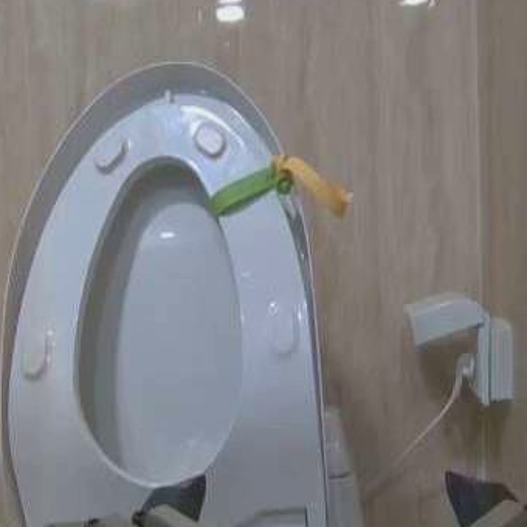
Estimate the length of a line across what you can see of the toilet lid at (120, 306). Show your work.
Real size: about 36.8 cm
Endpoints: (5, 313), (310, 296)
Apparent size = sqrt((310 - 5)^2 + (313 - 296)^2) = 305 px
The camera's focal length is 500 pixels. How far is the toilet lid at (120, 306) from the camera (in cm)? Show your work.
Distance from the camera = focal length * real size / apparent size = 500 * 36.8 / 305 = 60.3 cm
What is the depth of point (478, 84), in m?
0.884
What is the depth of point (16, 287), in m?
0.608
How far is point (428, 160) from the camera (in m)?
0.895
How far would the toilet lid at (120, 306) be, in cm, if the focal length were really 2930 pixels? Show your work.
Distance from the camera = focal length * real size / apparent size = 2930 * 36.8 / 305 = 353.5 cm
